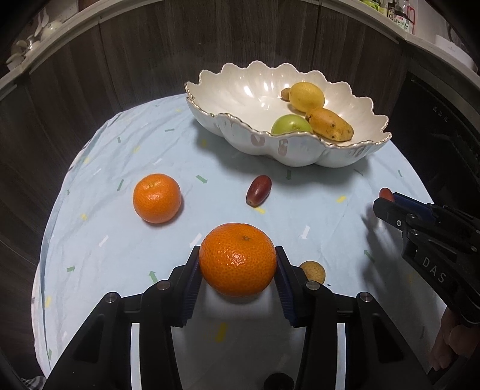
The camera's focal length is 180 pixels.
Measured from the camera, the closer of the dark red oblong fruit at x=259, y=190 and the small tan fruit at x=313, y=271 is the small tan fruit.
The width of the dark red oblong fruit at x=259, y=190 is 0.019 m.
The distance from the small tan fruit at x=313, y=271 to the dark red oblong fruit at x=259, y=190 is 0.085 m.
